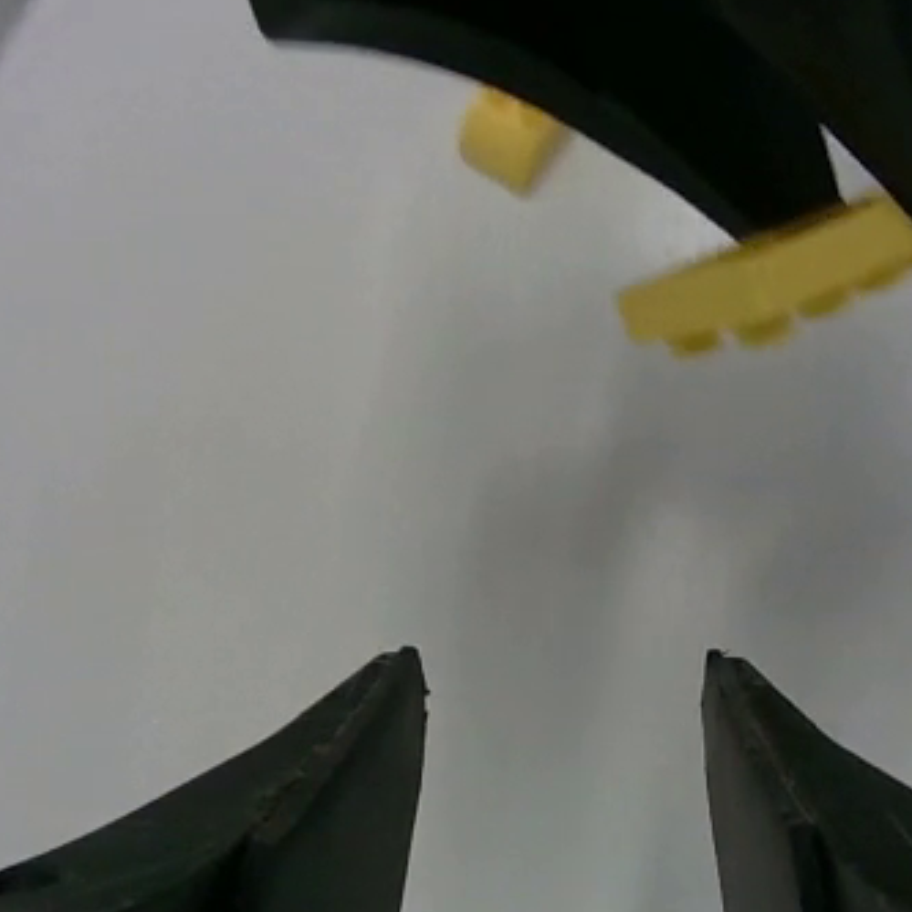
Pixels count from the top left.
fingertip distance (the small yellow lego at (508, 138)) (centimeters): 32
